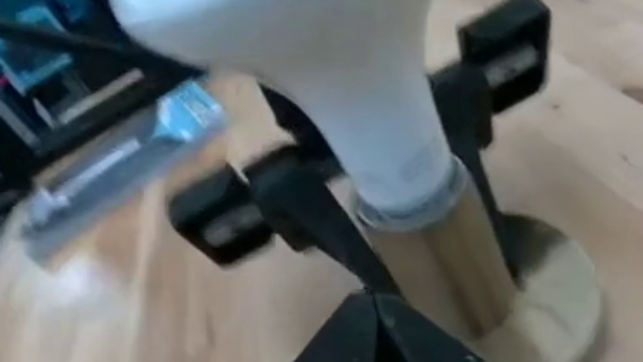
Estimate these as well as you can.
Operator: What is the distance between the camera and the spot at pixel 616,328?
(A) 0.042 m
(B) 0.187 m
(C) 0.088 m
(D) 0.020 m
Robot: B
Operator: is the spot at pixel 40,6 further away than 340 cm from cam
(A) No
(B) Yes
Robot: A
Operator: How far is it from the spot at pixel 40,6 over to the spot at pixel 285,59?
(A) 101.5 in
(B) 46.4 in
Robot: A
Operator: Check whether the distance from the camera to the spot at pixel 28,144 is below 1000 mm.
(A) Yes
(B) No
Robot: A
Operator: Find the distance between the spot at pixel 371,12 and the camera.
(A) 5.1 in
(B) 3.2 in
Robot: A
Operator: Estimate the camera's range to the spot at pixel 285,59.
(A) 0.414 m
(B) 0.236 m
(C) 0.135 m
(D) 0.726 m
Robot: C
